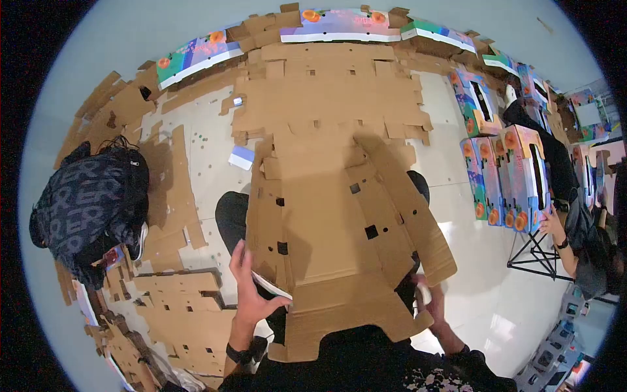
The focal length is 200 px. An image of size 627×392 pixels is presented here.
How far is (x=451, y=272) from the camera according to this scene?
1.148 feet

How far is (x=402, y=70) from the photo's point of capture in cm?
74.6

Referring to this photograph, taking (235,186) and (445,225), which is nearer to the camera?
(235,186)

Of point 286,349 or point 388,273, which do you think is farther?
point 388,273

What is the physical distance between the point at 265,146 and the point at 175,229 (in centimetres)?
60.3

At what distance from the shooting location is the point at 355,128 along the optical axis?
73.8 cm

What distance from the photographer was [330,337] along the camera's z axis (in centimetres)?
31.4

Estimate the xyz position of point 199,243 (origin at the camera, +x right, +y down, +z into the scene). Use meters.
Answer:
(-0.555, 0.161, 0.752)

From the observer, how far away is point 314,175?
2.369 feet

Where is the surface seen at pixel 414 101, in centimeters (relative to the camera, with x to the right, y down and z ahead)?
(40.3, -47.7, 75.0)

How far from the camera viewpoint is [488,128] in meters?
0.740

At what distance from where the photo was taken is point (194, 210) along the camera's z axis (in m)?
0.752

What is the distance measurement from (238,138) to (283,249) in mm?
509

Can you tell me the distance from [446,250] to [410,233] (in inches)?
4.67

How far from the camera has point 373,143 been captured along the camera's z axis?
29.15 inches

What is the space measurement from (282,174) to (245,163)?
0.614 feet

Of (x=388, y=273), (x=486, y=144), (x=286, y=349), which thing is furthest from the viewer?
(x=486, y=144)

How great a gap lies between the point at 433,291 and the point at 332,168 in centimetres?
53.0

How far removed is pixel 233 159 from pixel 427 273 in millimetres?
795

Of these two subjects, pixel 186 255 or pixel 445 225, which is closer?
pixel 186 255

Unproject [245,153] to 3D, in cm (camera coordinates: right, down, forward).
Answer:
(-32.5, -22.5, 76.5)

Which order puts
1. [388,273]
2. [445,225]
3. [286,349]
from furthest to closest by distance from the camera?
[445,225], [388,273], [286,349]

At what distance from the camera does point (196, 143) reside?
76.2 cm
